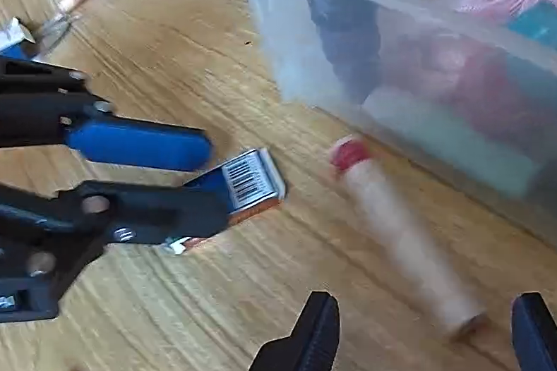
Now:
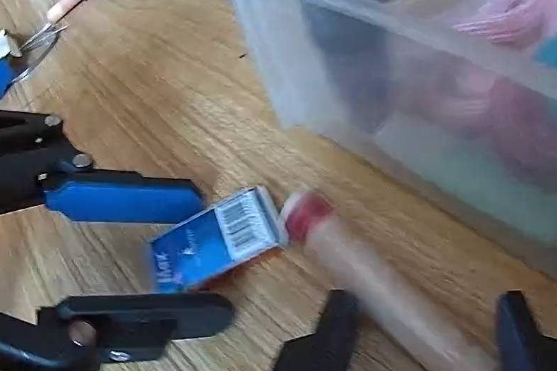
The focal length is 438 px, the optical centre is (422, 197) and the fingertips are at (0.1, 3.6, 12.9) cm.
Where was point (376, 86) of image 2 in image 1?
[368, 62]
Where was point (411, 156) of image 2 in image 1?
[397, 122]
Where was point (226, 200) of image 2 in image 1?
[232, 160]
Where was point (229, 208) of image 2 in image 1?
[235, 166]
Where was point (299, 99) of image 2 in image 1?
[299, 76]
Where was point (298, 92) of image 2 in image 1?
[298, 70]
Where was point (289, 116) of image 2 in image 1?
[289, 92]
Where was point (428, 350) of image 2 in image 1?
[413, 288]
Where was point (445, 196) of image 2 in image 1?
[425, 156]
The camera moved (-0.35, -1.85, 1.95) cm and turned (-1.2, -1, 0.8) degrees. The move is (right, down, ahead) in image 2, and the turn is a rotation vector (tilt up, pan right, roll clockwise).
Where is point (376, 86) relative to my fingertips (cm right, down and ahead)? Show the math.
In image 1: (368, 62)
Lens distortion: too large to triangulate
Estimated depth: about 11.6 cm
Right of the camera = (x - centre x) * depth / focal length = (376 - 422) * 11.6 / 438 = -1.2 cm
Down from the camera = (y - centre y) * depth / focal length = (86 - 197) * 11.6 / 438 = -2.9 cm
From the fingertips = (right, down, depth) - fingertips = (-1.2, -2.9, 11.6) - (0.1, 3.6, 12.9) = (-1.3, -6.5, -1.3) cm
Between the fingers? no
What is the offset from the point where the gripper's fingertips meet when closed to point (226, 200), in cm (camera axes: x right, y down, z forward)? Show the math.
In image 1: (232, 160)
Lens distortion: too large to triangulate
Estimated depth: about 14.7 cm
Right of the camera: about -7.1 cm
Down from the camera: about 0.1 cm
From the fingertips = (right, down, depth) - fingertips = (-7.1, 0.1, 14.7) - (0.1, 3.6, 12.9) = (-7.2, -3.5, 1.8) cm
Between the fingers? no
